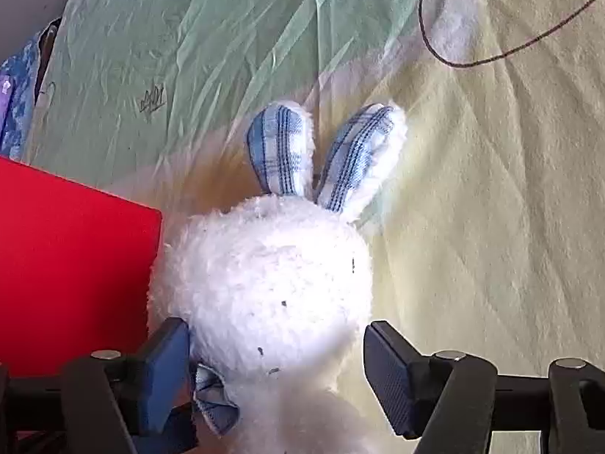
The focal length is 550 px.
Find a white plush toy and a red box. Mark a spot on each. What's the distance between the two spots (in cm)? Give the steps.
White plush toy: at (268, 280), depth ≈ 13.8 cm
Red box: at (35, 270), depth ≈ 25.9 cm
Offset across the image ≈ 12.2 cm
Depth offset = 25.9 − 13.8 = 12.1 cm
Total distance = √(offset across the image² + depth offset²) = √(12.2² + 12.1²) = 17.2 cm
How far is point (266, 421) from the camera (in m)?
0.14
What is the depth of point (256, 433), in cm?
13.6
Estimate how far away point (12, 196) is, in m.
0.26
